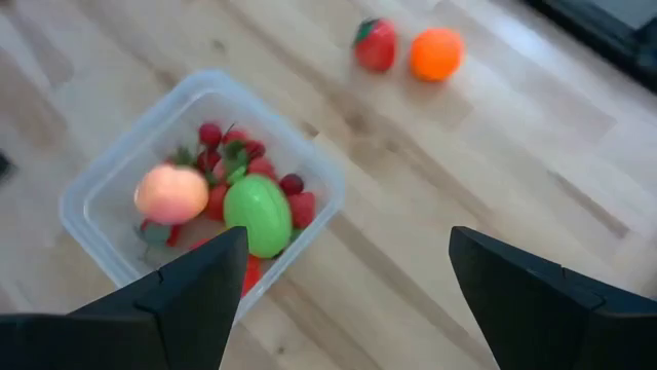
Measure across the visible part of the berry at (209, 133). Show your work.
Real size ≈ 2.5 cm
Edges: (209, 121), (209, 148)
Apparent size = 148 - 121 = 27 px
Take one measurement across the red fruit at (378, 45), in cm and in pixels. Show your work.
Real size ≈ 4.2 cm
Edges: (353, 45), (395, 45)
Apparent size = 395 - 353 = 42 px
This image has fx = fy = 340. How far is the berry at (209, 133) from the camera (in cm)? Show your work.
Depth = focal length · real size / apparent size = 340 · 2.5 / 27 = 31.5 cm
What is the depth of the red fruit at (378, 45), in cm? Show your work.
Depth = focal length · real size / apparent size = 340 · 4.2 / 42 = 34.0 cm
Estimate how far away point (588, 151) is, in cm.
33.0
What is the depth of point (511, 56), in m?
0.361
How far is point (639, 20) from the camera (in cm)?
35.6
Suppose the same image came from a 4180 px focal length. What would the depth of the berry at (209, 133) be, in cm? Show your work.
Depth = focal length · real size / apparent size = 4180 · 2.5 / 27 = 387.0 cm
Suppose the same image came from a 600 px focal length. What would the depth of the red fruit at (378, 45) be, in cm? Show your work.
Depth = focal length · real size / apparent size = 600 · 4.2 / 42 = 60.0 cm
